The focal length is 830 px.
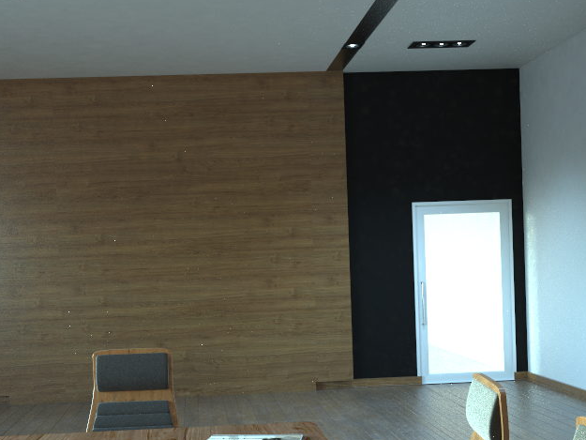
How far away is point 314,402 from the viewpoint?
8869 mm

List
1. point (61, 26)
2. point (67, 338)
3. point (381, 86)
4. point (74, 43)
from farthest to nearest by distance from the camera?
point (381, 86) → point (67, 338) → point (74, 43) → point (61, 26)

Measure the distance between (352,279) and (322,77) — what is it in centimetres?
238

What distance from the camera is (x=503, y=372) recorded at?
10030 mm

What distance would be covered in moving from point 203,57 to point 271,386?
12.4 feet

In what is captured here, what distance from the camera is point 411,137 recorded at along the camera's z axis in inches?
395

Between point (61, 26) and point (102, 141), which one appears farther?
point (102, 141)

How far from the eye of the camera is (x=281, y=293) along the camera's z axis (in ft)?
31.7

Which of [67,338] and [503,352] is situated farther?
[503,352]

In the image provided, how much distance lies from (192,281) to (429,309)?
2.85 metres

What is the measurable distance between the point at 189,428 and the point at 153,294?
591cm

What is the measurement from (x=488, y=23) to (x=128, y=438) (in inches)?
238

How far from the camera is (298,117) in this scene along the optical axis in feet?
32.1

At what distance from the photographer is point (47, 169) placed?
30.8 feet

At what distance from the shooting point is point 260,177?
9.70 m

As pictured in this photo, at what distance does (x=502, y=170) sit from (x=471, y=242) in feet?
3.06

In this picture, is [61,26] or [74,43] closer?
[61,26]

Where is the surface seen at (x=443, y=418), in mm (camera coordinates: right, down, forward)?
(1411, 1862, 7774)

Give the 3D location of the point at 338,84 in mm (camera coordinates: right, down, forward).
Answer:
(526, -1562, 9863)

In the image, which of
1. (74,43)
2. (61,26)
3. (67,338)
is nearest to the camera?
(61,26)

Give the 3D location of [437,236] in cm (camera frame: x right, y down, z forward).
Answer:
(171, 21, 1004)

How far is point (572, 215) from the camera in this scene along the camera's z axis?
8.90 m

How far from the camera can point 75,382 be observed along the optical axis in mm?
9312
